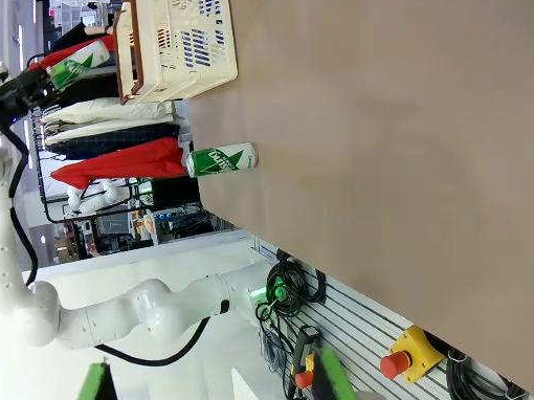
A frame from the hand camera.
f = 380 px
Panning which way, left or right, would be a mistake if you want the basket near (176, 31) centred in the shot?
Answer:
right
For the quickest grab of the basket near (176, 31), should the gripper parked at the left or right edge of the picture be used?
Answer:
left
